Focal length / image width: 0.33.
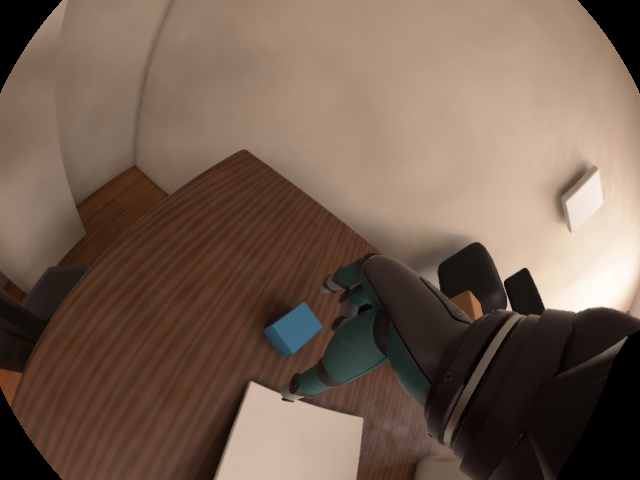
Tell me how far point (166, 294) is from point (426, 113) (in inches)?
31.47

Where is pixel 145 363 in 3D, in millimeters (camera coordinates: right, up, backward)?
(-218, -154, -169)

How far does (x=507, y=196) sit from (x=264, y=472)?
104.1cm

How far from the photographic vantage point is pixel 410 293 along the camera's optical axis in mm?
89

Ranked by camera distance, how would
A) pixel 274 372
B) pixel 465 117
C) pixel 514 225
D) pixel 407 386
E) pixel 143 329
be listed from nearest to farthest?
pixel 407 386
pixel 143 329
pixel 274 372
pixel 465 117
pixel 514 225

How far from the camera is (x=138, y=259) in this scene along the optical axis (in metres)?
0.231

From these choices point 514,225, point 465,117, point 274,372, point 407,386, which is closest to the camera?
point 407,386

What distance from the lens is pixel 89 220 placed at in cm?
67.3

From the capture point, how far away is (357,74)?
1.712ft

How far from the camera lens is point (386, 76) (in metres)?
0.502

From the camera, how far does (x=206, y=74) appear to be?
23.41 inches

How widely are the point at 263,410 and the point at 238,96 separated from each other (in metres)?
0.926

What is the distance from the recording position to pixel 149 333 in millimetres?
194

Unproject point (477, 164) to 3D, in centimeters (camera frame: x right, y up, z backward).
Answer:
(56.3, 27.0, -57.9)

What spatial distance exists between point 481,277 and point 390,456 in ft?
1.943

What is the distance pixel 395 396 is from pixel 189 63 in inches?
52.40

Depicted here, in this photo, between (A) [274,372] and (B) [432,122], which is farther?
(B) [432,122]

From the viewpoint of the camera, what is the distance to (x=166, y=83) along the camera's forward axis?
2.062 feet

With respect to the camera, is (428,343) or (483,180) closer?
(428,343)

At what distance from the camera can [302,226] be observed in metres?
0.478

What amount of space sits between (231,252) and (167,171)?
3.508ft

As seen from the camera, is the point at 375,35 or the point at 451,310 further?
the point at 375,35

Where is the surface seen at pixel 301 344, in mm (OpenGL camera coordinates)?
(-26, -150, -278)
